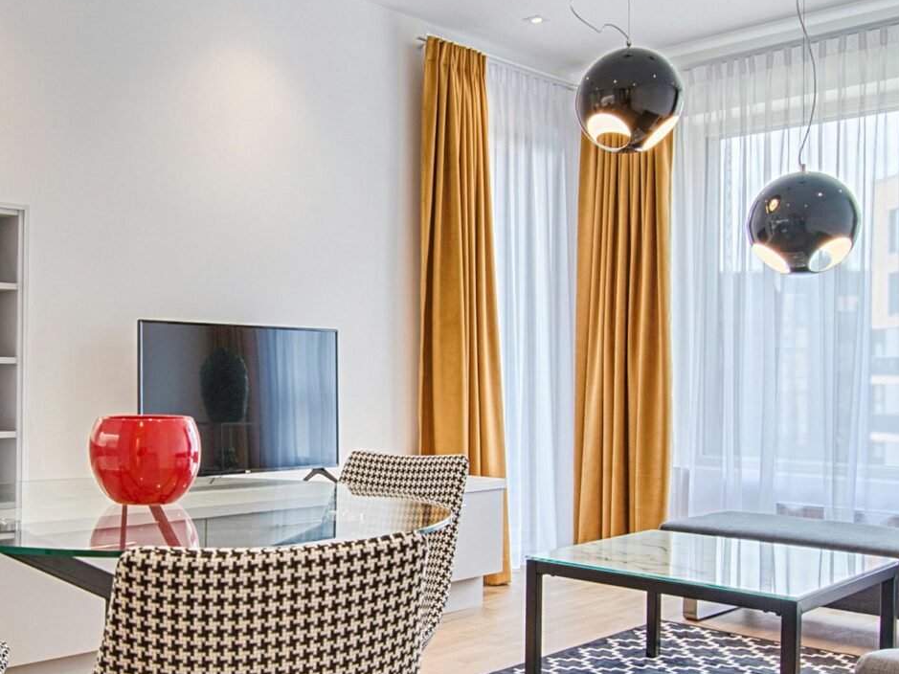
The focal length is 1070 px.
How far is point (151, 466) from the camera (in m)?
2.084
